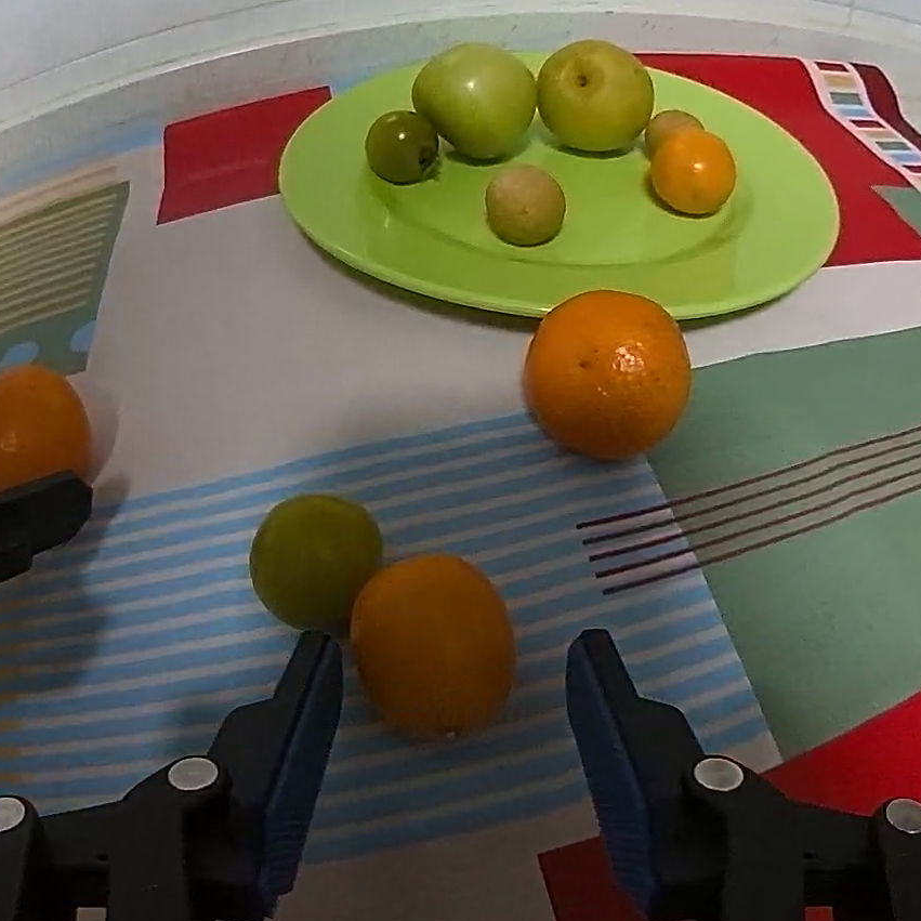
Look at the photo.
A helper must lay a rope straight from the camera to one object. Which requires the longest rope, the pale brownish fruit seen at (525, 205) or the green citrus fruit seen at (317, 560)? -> the pale brownish fruit
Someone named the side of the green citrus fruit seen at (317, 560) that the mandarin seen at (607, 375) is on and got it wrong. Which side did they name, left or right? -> left
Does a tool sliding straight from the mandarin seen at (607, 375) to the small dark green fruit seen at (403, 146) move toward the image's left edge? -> yes
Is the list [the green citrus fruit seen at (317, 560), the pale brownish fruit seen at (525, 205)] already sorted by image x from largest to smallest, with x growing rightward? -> no
